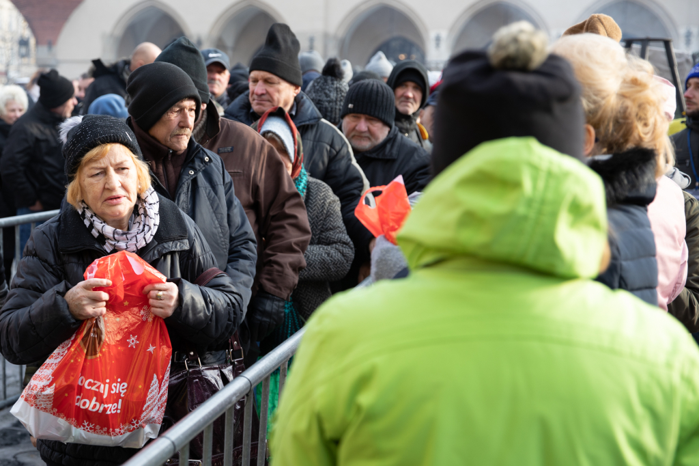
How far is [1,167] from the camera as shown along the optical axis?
17.6 ft

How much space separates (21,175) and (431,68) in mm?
17607

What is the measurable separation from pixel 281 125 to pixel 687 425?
105 inches

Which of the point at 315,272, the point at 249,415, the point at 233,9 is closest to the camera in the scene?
the point at 249,415

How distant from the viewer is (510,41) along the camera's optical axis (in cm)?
95

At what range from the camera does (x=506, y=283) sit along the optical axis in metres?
0.88

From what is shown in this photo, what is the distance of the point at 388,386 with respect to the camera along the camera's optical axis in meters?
0.87

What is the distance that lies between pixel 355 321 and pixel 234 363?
1.60 m

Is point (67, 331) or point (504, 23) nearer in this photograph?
point (67, 331)

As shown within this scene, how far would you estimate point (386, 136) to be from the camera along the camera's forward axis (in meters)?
4.03

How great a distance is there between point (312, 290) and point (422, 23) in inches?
850

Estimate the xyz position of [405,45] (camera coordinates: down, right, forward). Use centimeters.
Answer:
(-742, 220, 2597)

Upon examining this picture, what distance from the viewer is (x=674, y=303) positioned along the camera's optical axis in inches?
81.8

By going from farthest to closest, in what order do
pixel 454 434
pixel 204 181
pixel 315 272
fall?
1. pixel 315 272
2. pixel 204 181
3. pixel 454 434

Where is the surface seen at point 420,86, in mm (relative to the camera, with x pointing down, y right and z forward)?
(-1137, 549, 5094)

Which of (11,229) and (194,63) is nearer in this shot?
(194,63)

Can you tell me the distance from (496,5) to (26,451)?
23.4 m

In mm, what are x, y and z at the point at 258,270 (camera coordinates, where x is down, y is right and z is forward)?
(171, -419, 3014)

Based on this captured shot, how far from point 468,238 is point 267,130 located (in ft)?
8.36

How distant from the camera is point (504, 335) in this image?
2.81 ft

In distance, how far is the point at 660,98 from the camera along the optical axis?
5.35ft

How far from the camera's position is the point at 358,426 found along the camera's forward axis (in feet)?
2.94
